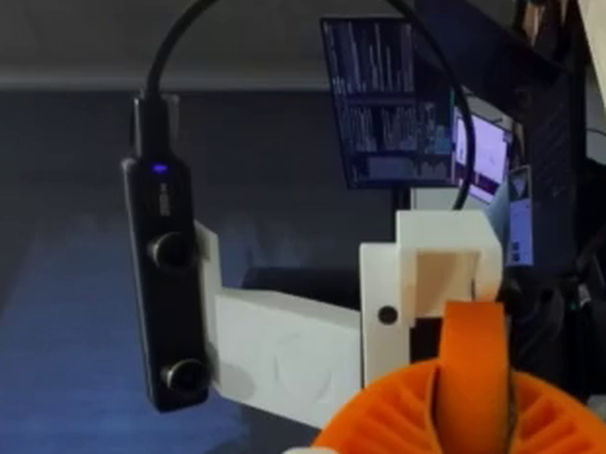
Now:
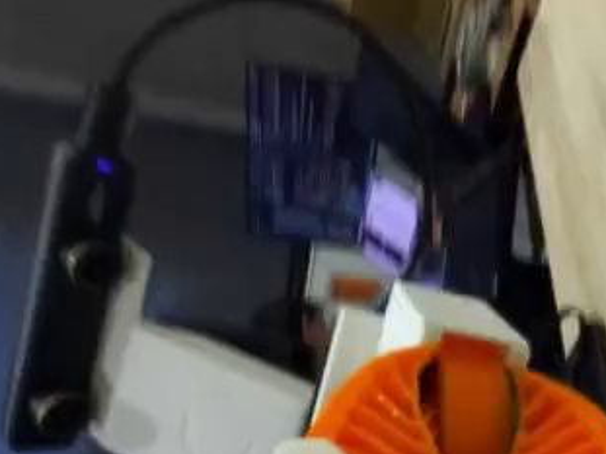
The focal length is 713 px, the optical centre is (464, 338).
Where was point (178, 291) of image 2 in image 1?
[298, 250]
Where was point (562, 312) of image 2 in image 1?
out of view
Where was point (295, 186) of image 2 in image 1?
[384, 133]
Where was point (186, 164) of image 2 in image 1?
[284, 130]
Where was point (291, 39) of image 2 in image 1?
out of view
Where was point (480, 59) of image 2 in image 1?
out of view
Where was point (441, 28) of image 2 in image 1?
out of view
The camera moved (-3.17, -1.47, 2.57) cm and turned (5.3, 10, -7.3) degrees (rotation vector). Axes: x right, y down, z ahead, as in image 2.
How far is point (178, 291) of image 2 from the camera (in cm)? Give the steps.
In image 1: (298, 250)
Lens distortion: small
Corrected for the turn = (298, 250) rotated by (-5.3, -10, 7.3) degrees = (171, 284)
Disparity in x = 171 − 178 = -7 px, too small to triangulate
Estimated depth ≈ 172.5 cm
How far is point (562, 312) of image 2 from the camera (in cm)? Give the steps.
In image 1: out of view, so can't triangulate
Estimated depth ≈ 51.3 cm
